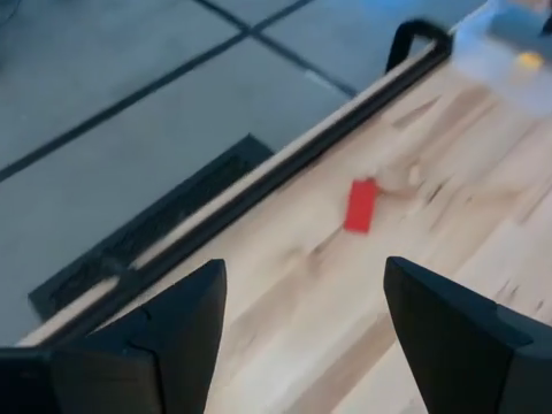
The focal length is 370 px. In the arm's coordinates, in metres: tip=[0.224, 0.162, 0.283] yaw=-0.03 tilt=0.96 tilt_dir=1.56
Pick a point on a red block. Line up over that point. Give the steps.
Red block: pixel (362, 196)
Spot straight below the gripper: (291, 408)
Offset right in the picture ~ 0.095 m
Offset up in the picture ~ 0.231 m
Picture right, in the arm's axes = (cos(yaw), sin(yaw)) = (cos(-0.03), sin(-0.03)) = (1.000, -0.030)
Picture up, in the arm's axes = (-sin(yaw), cos(yaw)) = (0.030, 1.000)
Move = offset right * picture right + offset up * picture up = 0.095 * (1.000, -0.030) + 0.231 * (0.030, 1.000) = (0.102, 0.228) m
Goal = tip + move = (0.224, 0.162) + (0.102, 0.228) = (0.326, 0.390) m
Distance to move = sqrt(0.102**2 + 0.228**2) = 0.250 m
Lined up before moving (within 0.02 m)? 0.250 >= 0.02, so no
